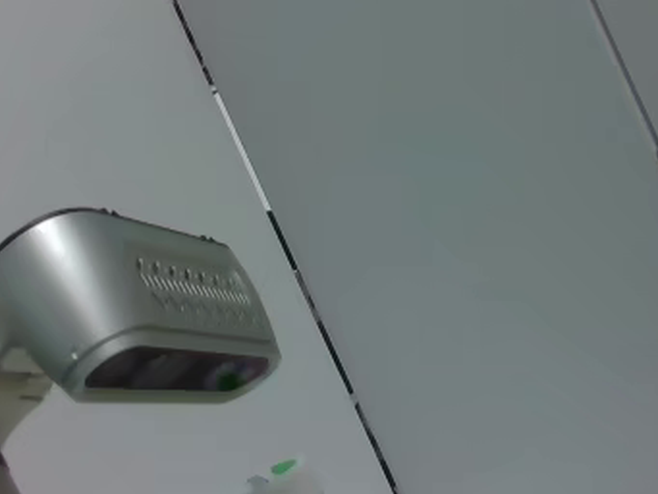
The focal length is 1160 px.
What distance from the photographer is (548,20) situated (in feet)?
2.04

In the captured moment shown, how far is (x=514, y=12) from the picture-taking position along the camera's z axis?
2.097 ft

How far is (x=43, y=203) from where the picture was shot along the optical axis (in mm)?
865

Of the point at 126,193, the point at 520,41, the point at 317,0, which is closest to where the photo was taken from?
the point at 520,41

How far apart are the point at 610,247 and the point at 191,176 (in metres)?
0.38

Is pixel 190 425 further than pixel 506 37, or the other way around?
pixel 190 425

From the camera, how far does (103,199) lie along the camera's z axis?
0.88 m

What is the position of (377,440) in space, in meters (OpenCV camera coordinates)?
(0.039, 0.155, 0.948)

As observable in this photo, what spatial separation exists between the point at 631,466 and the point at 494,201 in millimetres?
181

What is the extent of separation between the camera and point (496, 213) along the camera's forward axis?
0.72 m

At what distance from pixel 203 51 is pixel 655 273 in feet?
1.44

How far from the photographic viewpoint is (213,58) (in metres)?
0.92

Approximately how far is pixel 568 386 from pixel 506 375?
2.24 inches

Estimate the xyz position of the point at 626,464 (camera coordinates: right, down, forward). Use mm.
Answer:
(183, 133, 718)

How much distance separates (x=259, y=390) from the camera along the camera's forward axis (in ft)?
3.02

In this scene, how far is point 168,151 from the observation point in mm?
911

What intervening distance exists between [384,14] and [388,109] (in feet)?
0.22

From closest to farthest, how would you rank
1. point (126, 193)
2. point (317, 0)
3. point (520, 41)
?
1. point (520, 41)
2. point (317, 0)
3. point (126, 193)

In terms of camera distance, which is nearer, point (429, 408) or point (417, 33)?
point (417, 33)

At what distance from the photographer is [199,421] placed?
896mm

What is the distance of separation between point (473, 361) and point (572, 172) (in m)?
0.20

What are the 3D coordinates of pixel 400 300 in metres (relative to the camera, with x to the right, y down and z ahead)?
(0.052, 0.038, 0.846)

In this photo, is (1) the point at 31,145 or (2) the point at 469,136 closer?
(2) the point at 469,136
